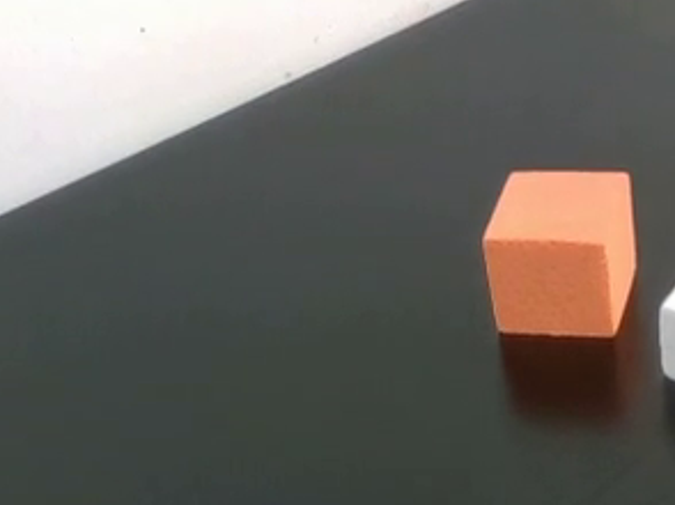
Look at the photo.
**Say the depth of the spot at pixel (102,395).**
0.445 metres

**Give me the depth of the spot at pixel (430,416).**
0.401 metres

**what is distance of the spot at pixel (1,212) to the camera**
0.569 metres

